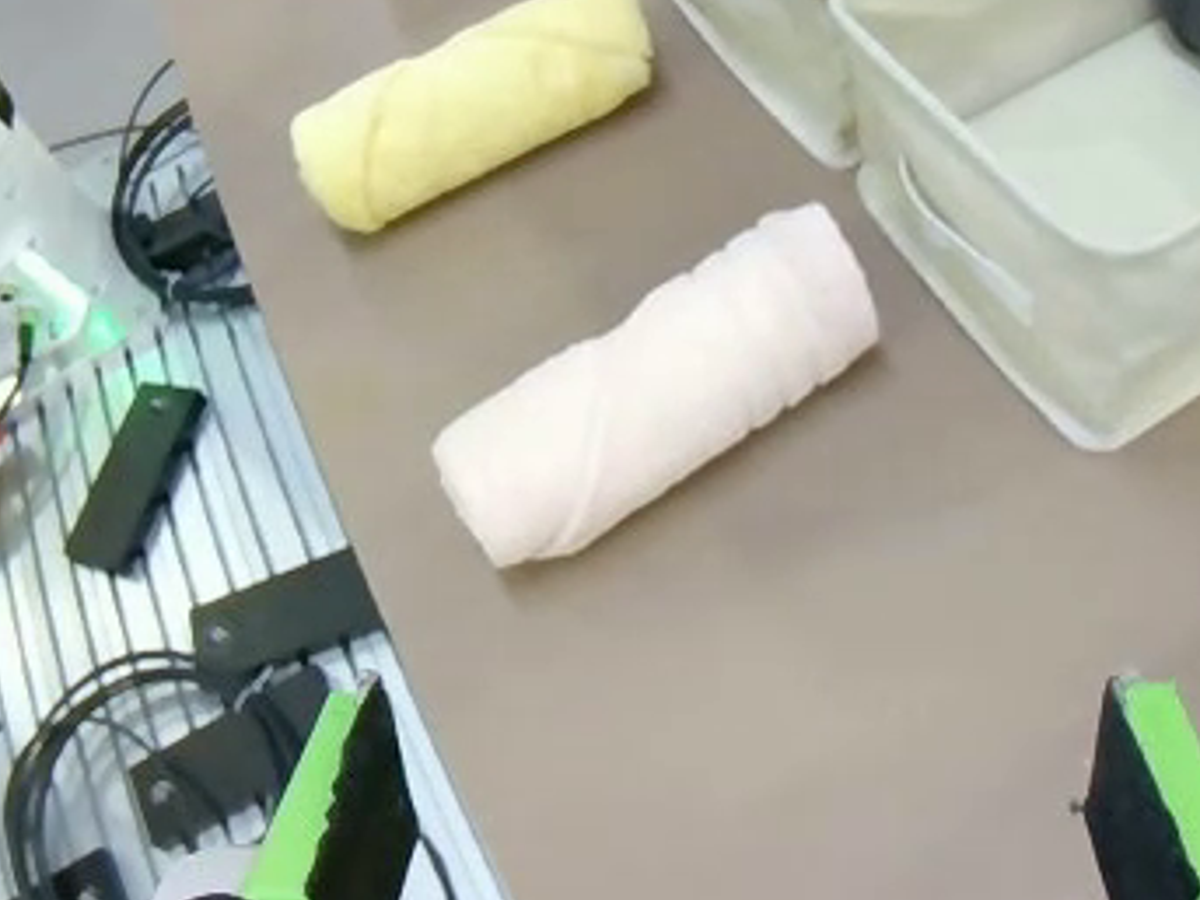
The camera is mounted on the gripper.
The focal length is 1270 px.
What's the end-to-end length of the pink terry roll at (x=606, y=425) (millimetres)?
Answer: approx. 214 mm
